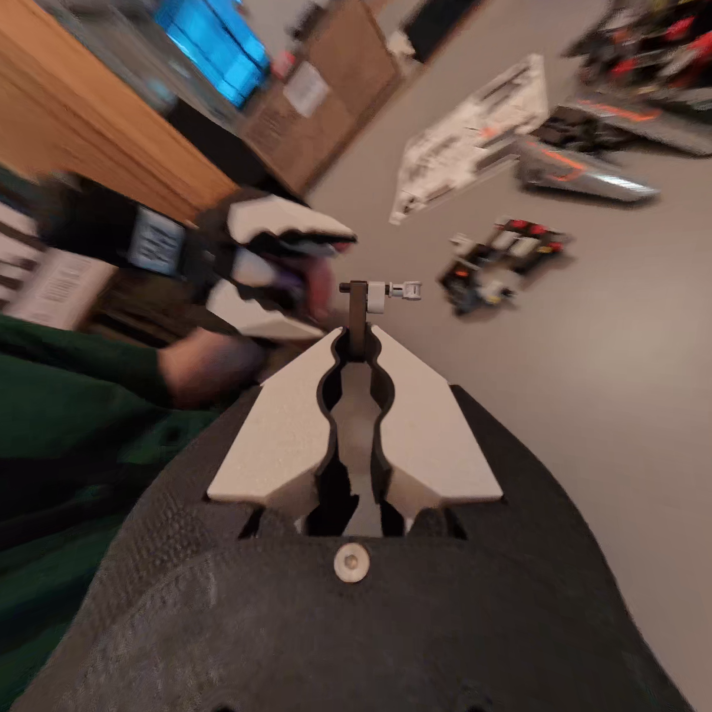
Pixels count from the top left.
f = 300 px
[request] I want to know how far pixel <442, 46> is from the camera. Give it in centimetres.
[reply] Depth: 49.2 centimetres.
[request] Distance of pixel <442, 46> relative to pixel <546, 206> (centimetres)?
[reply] Roughly 49.1 centimetres in a straight line.
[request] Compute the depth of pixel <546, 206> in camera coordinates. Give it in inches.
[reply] Around 8.4 inches.
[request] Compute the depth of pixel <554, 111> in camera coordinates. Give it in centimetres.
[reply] Looks like 21.7 centimetres.
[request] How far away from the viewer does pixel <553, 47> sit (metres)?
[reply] Approximately 0.293 metres.
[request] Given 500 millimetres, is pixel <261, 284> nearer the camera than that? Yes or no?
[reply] Yes.
